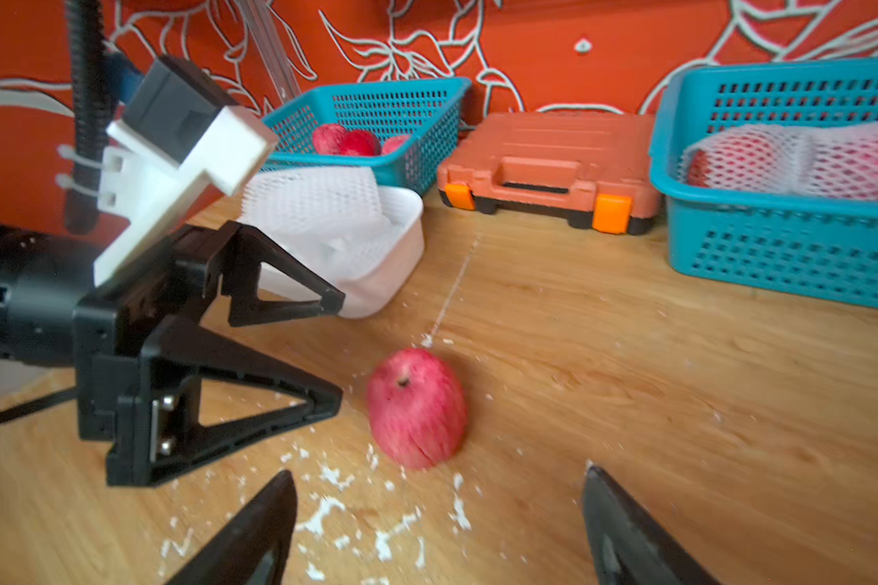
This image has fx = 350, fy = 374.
Distance from the claw tips to the orange tool case seen at 564,163 is estimated at 406 millimetres.
The sideways correction needed to align the end effector with the round red apple seen at 415,398 is 19 millimetres to the left.
The round red apple seen at 415,398 lies ahead of the gripper tips, along the gripper axis, by 115 millimetres.
